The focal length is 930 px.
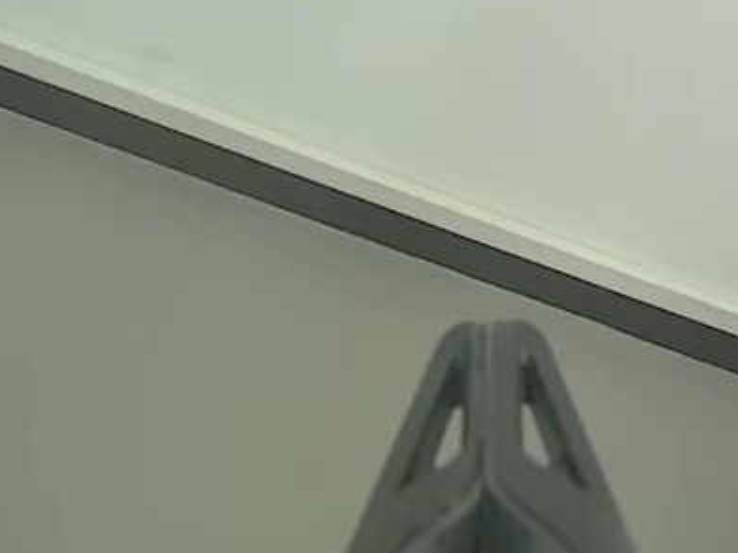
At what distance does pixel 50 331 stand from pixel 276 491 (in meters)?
0.19

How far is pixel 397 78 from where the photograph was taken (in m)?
0.70

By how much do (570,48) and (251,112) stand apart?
256mm

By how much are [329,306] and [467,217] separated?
13.5 centimetres

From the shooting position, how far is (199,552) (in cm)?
56.9

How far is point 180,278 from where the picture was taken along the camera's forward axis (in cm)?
71.6

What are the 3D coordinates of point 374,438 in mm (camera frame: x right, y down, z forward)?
(7, 118, 664)

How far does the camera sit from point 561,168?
2.355 ft

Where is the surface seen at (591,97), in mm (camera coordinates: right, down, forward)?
(170, -136, 677)

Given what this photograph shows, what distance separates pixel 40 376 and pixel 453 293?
334mm

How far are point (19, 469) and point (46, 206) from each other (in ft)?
0.75

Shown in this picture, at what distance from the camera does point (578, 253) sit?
757mm

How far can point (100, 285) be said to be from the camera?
2.264 ft

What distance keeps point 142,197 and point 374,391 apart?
0.815 feet

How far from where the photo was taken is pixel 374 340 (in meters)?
0.73

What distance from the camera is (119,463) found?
0.60m

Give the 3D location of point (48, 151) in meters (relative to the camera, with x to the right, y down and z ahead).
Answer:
(-0.252, -0.099, 0.764)

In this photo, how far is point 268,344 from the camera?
697 mm
